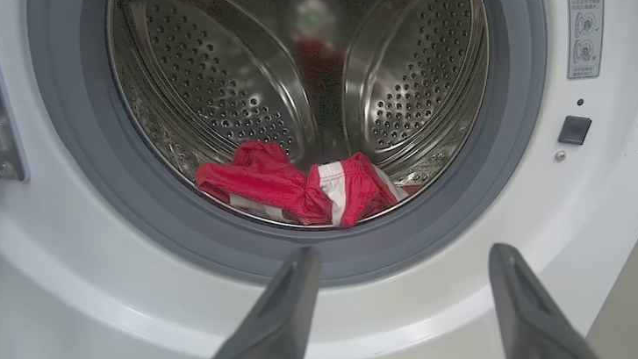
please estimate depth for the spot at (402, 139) ~69.9cm
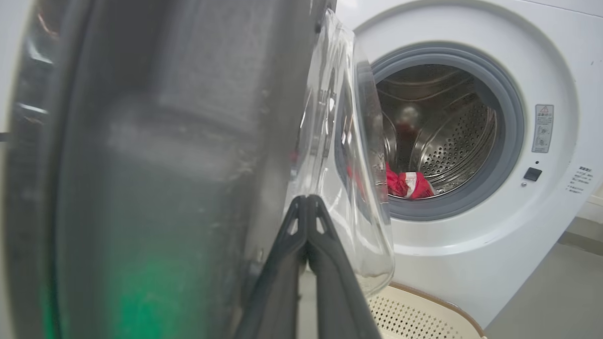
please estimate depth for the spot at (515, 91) ~39.5cm
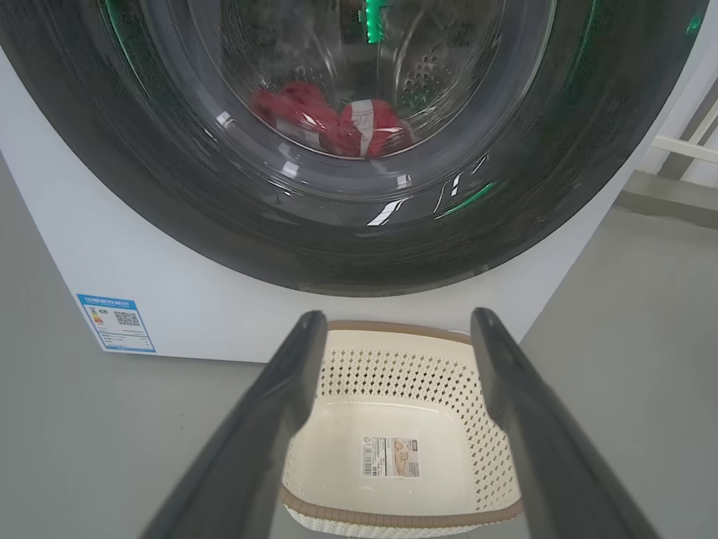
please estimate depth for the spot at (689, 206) ~126.7cm
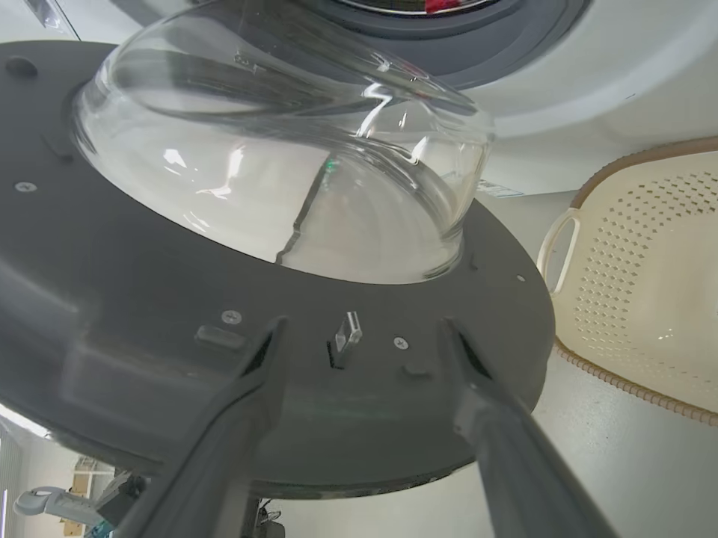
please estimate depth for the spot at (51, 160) ~16.6cm
